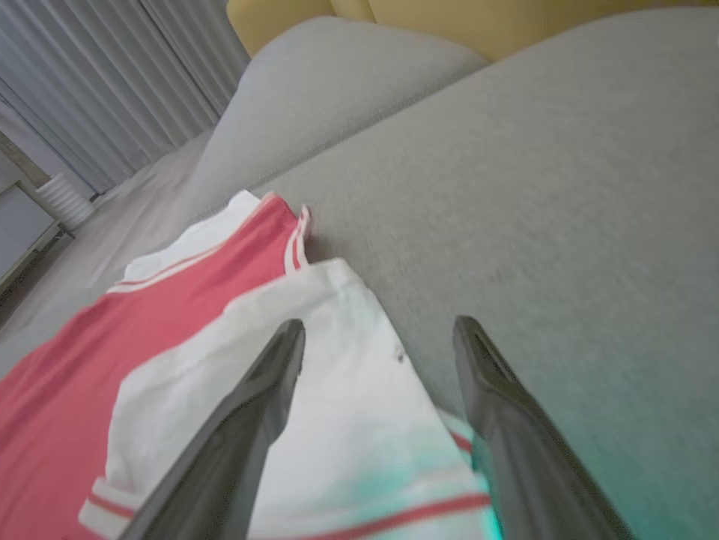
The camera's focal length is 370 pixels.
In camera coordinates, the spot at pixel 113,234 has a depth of 2.253 m.
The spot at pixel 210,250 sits 0.269 m from the camera.
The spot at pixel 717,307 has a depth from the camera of 0.109 m.
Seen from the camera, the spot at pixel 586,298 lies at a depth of 0.129 m.
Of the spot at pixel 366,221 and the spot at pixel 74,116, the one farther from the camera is the spot at pixel 74,116.
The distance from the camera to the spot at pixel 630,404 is 0.101 m.
